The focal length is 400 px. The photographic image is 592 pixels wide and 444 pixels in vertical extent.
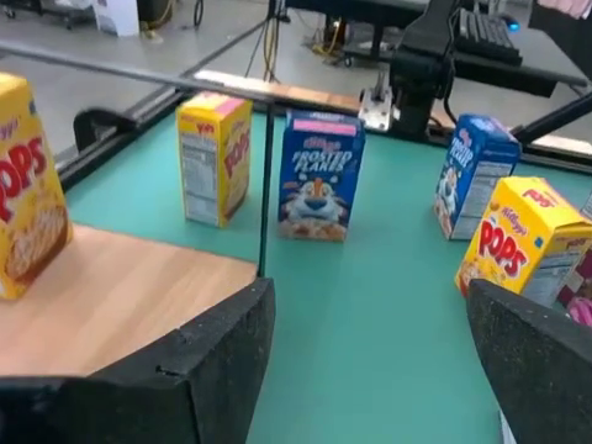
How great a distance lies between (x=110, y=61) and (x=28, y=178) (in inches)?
135.43

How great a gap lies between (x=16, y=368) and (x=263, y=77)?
1.111 m

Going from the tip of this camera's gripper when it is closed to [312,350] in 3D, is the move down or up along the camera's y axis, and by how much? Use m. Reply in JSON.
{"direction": "down", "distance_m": 0.080}

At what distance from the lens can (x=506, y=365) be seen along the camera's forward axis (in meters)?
0.082

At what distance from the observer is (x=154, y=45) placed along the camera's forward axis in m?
3.653

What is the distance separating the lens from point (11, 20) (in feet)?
12.198

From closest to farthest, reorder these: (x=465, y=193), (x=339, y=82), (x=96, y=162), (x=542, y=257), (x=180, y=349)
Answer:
(x=180, y=349) → (x=542, y=257) → (x=465, y=193) → (x=96, y=162) → (x=339, y=82)

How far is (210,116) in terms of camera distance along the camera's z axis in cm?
35.1

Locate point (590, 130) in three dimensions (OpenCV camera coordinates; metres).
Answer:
(2.381, -0.747, 2.989)

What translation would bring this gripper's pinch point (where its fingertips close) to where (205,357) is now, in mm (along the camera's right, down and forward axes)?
(-36, 2, -42)

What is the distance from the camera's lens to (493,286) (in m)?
0.094

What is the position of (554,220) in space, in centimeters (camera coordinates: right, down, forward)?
(18.0, -0.1, 26.0)

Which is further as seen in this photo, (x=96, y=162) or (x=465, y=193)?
(x=96, y=162)

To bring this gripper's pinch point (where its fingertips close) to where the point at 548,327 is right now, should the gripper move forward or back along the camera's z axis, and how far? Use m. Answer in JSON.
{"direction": "back", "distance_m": 0.037}

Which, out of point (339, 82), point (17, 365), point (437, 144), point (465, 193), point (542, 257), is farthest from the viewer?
point (339, 82)

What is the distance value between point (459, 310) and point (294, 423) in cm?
18.1

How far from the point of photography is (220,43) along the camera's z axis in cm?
384.5

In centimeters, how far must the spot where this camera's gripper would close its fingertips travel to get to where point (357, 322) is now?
23.6

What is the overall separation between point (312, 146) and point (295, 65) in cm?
342.5

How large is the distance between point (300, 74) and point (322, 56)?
1.929 ft

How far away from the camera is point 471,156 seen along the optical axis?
38.2 centimetres

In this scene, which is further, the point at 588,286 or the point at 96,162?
the point at 96,162

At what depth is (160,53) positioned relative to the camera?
347.6 cm

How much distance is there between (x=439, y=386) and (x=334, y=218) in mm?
180

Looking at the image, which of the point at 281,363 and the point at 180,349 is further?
the point at 281,363

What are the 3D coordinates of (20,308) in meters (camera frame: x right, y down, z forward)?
(-0.173, 0.055, 0.269)

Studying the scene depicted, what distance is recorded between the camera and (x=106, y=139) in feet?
1.689
